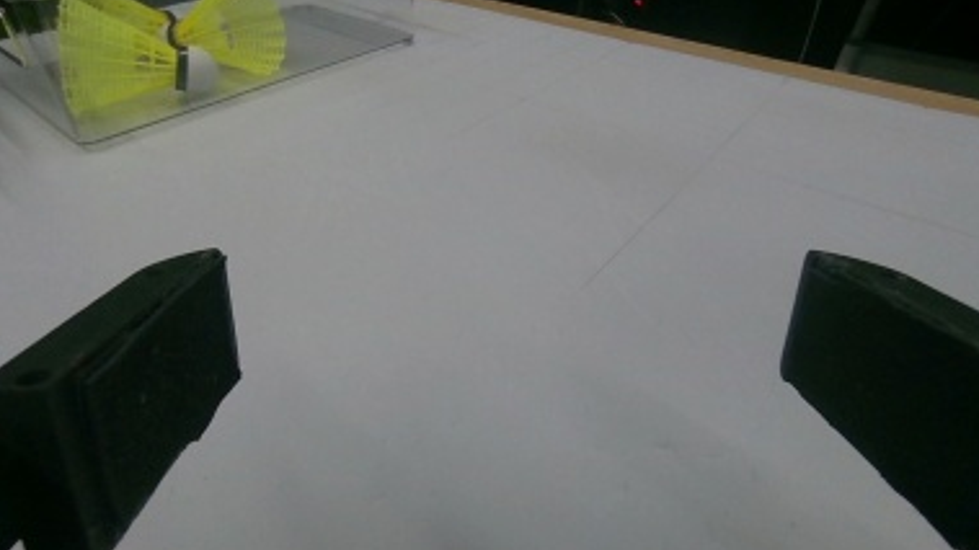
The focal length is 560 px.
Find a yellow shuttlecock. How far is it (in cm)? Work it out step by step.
Location: (231, 27)
Endpoints: (199, 3), (285, 38)
Size in the image = √((285 - 199)² + (38 - 3)²) = 93 px
Actual size ≈ 5.6 cm
Depth = focal length × actual size / size in the image = 560 × 5.6 / 93 = 33.7 cm
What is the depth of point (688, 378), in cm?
18.0
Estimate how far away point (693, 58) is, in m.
0.416
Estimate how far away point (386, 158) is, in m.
0.289
